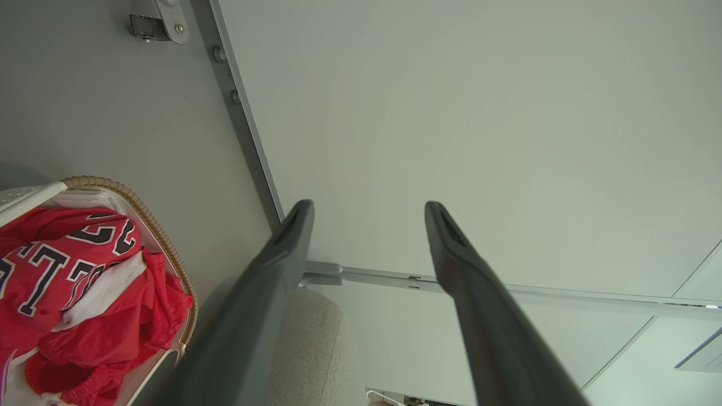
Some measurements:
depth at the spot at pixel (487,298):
0.065 m
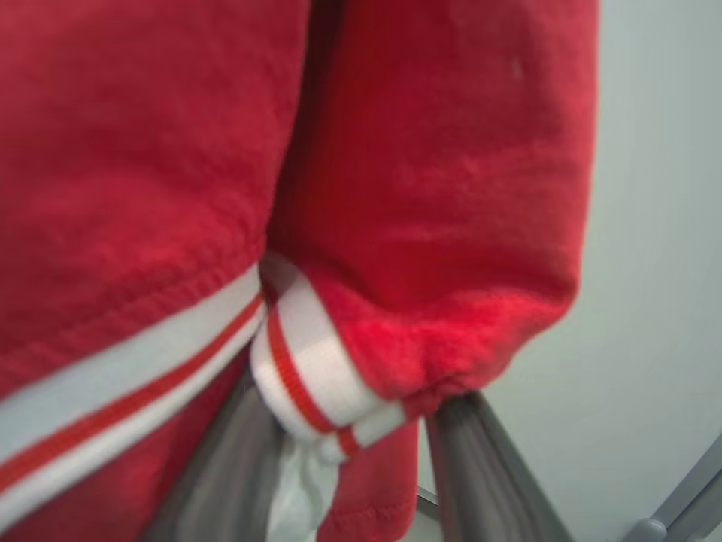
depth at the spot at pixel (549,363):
0.547 m
